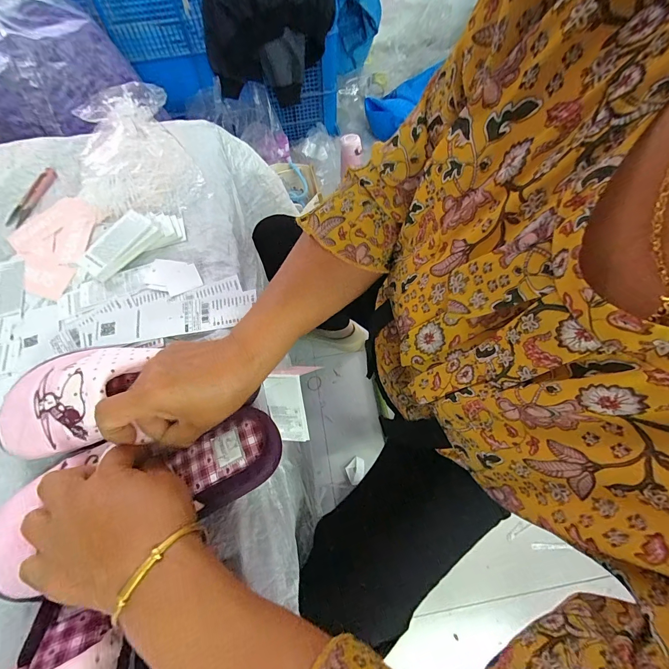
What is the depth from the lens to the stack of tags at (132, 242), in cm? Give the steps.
Edge pixels: (80, 271), (182, 218)
Physical size across the view ≈ 14.7 cm
Size in pixels = √((182 − 80)² + (271 − 218)²) = 115 px
Focal length ≈ 340 px
Depth = focal length × physical size / size in pixels = 340 × 14.7 / 115 = 43.5 cm
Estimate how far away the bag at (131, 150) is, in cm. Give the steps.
Edge pixels: (142, 82), (142, 213)
Physical size across the view ≈ 19.2 cm
Size in pixels = 213 − 82 = 131 px
Depth = focal length × physical size / size in pixels = 340 × 19.2 / 131 = 49.8 cm
